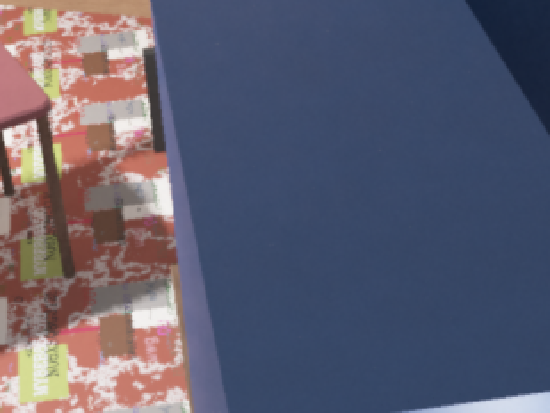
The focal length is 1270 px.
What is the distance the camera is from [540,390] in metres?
0.63

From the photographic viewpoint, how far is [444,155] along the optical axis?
80.3 cm

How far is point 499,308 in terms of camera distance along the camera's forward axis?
0.68m

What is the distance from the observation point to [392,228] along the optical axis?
2.441 ft

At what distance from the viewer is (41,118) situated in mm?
2596

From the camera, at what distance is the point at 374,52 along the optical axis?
91.1cm

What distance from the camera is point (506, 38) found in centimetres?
107.4

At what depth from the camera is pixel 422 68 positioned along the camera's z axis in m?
0.89

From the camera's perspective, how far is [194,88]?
2.893 ft

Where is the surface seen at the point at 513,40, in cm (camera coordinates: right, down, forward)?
(19.8, -13.9, 107.5)
